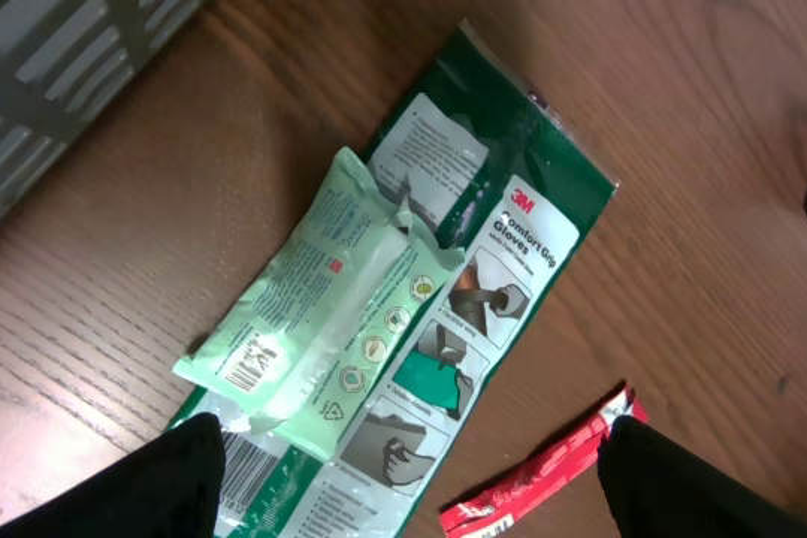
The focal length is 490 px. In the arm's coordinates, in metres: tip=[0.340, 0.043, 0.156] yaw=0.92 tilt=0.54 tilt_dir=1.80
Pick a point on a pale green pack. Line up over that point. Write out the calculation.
Pale green pack: pixel (292, 357)
Going straight down, the gripper lands at: (302, 332)
Error right in the image: about -0.005 m
Error up in the image: about -0.012 m
Image right, in the arm's axes = (cos(yaw), sin(yaw)) = (cos(0.92), sin(0.92)) = (0.606, 0.796)
Image up, in the arm's axes = (-sin(yaw), cos(yaw)) = (-0.796, 0.606)
Move = error right * image right + error up * image up = -0.005 * (0.606, 0.796) + (-0.012) * (-0.796, 0.606) = (0.007, -0.011) m
Goal = tip + move = (0.340, 0.043) + (0.007, -0.011) = (0.347, 0.032) m
Distance to move = sqrt(0.007^2 + (-0.011)^2) = 0.013 m
Already lined up (within 0.02 m)? 0.013 < 0.02, so yes
